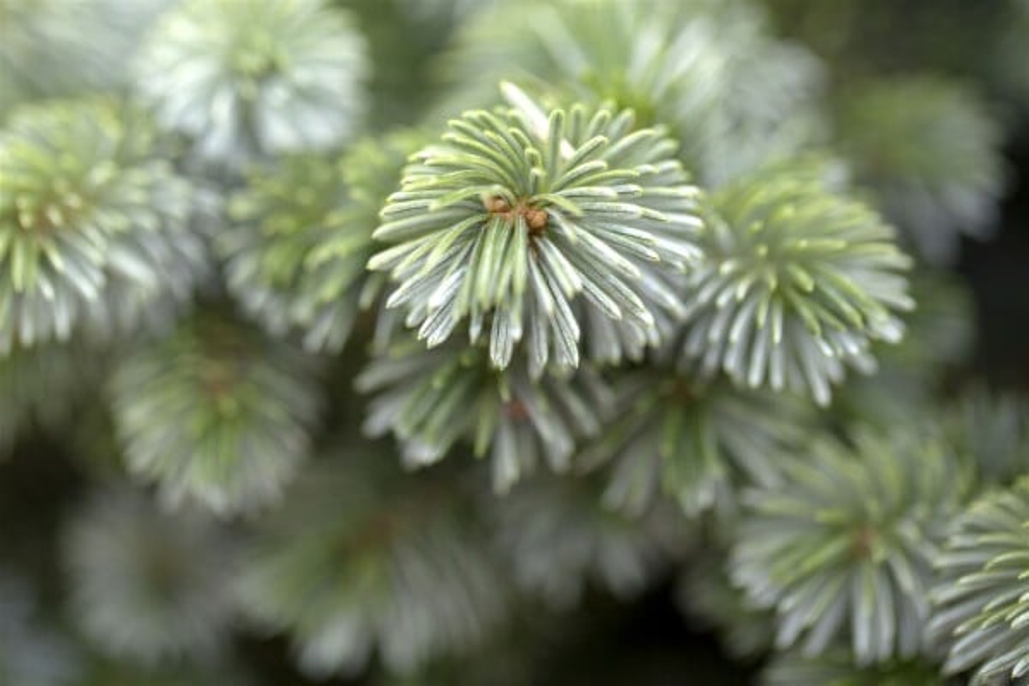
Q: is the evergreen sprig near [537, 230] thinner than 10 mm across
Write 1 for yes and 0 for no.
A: 0
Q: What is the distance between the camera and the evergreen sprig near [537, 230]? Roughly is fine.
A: 16 cm
